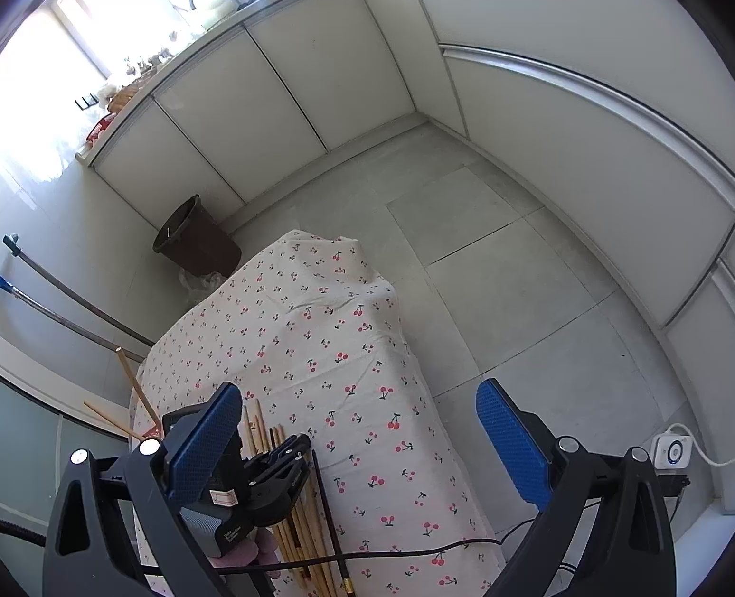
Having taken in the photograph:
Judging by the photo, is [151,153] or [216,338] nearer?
[216,338]

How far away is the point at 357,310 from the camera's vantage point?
381mm

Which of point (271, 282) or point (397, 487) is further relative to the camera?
point (271, 282)

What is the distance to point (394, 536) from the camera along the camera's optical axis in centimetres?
21.3

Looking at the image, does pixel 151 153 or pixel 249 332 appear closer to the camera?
pixel 249 332

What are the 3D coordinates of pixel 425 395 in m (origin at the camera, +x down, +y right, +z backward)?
(0.112, 0.068, -0.322)

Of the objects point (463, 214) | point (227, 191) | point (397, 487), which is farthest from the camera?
point (227, 191)

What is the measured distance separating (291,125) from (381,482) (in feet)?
3.639

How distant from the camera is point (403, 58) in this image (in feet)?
2.467

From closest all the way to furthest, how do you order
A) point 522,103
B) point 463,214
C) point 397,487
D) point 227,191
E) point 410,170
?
point 397,487
point 522,103
point 463,214
point 410,170
point 227,191

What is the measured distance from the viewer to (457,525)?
0.201 m

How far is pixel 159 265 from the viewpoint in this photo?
975 mm

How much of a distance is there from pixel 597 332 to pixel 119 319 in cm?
128.7

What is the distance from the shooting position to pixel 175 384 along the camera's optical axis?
44.6 centimetres

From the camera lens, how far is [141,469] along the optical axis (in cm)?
5.1

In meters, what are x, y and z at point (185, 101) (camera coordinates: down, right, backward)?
(-0.699, -0.629, -0.703)

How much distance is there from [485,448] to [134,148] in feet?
4.627

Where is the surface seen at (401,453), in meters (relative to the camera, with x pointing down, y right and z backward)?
(0.153, 0.035, -0.260)

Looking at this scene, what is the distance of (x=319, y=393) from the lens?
13.19 inches

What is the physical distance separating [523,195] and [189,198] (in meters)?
1.202

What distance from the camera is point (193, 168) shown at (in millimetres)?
910

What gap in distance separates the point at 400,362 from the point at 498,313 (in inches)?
12.88

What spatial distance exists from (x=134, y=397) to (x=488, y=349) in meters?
0.831
